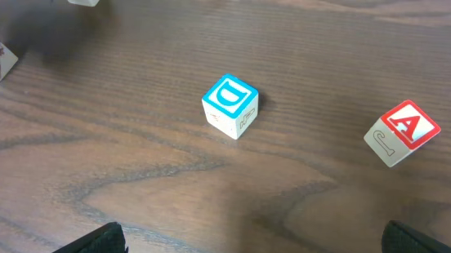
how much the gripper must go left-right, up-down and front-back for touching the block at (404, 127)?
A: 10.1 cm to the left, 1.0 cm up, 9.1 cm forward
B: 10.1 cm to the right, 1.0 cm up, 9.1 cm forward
B
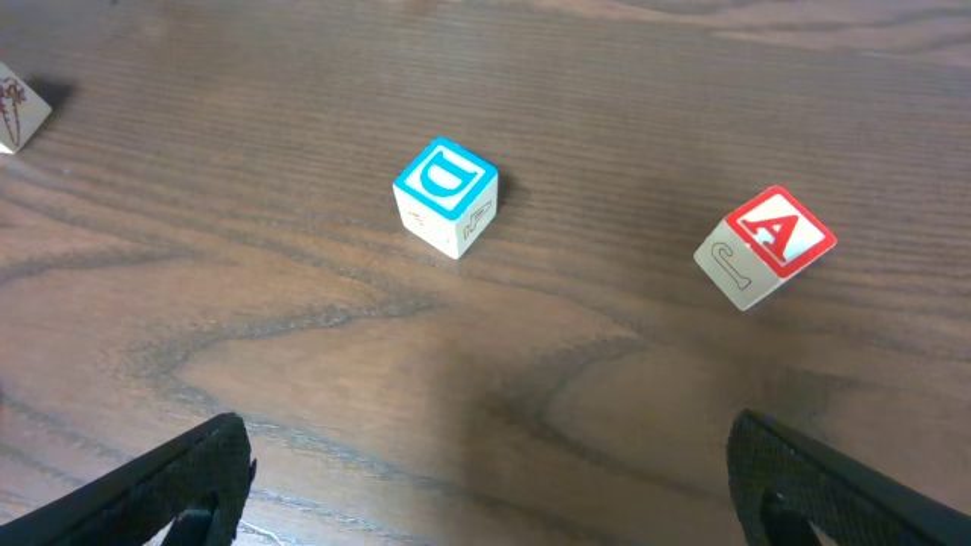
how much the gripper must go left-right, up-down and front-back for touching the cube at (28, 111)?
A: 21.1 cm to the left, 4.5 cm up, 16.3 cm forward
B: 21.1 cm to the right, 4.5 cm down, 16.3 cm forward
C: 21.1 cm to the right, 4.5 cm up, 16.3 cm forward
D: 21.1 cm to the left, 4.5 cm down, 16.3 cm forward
A
